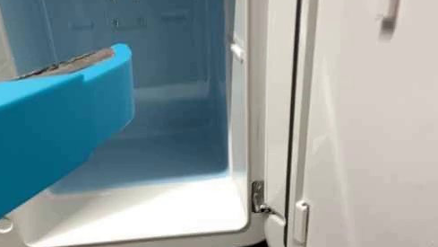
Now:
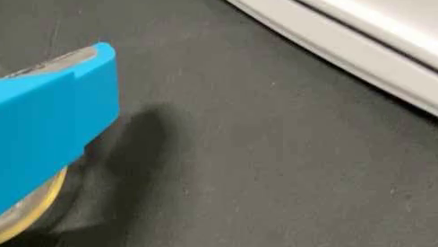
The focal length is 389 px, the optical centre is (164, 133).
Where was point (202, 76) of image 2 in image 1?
out of view
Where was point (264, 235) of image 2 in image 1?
out of view
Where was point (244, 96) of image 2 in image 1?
out of view
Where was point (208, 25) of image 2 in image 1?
out of view
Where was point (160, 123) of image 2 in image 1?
out of view
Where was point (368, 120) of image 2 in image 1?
out of view
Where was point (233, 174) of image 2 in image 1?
out of view
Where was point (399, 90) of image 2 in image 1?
out of view
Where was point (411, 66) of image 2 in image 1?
out of view
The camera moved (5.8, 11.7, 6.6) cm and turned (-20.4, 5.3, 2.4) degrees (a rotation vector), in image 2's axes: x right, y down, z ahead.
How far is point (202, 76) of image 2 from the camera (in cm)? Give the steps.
In image 1: out of view, so can't triangulate
Depth by eye ≈ 23.3 cm
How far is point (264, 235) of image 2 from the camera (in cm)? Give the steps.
In image 1: out of view, so can't triangulate
Depth by eye ≈ 16.4 cm
